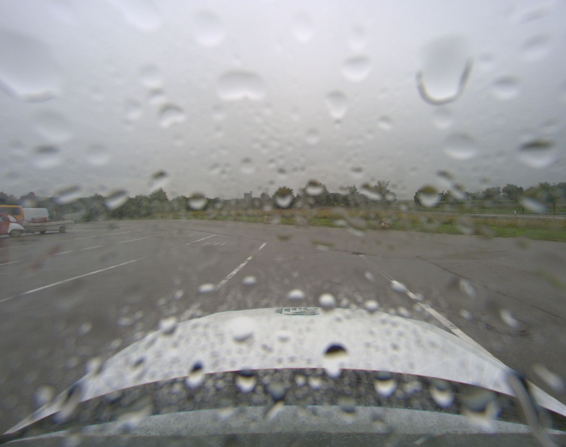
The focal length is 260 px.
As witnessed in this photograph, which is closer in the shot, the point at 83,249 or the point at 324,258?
the point at 324,258

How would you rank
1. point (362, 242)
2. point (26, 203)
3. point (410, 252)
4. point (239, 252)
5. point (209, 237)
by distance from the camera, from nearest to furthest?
point (410, 252) → point (239, 252) → point (362, 242) → point (209, 237) → point (26, 203)

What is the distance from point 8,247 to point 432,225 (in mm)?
23773

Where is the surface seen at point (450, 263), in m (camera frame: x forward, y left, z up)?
(6.76, -4.36, -1.02)

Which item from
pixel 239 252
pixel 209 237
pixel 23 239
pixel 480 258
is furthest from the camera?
pixel 23 239

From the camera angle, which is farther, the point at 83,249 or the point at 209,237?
the point at 209,237

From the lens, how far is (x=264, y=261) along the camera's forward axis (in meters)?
7.93

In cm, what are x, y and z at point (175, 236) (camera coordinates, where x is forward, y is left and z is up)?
(1515, 594, -69)

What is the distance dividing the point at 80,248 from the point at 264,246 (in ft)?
24.6

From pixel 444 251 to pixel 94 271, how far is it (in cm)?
997

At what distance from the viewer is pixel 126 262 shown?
824cm

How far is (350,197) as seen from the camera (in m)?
78.5

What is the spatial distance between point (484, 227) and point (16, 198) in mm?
57336

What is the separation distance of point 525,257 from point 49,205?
60.9 meters

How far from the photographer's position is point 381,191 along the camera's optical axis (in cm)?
6390

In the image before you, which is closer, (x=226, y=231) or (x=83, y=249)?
(x=83, y=249)

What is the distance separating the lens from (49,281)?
6040 mm

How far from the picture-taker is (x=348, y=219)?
1993 centimetres

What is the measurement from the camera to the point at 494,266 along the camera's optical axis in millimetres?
6213

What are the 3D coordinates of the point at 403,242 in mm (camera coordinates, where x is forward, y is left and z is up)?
(10332, -4794, -750)

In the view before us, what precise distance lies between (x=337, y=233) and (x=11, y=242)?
18370 millimetres

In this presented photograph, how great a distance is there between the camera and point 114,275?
21.6 ft

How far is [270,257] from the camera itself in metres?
8.65
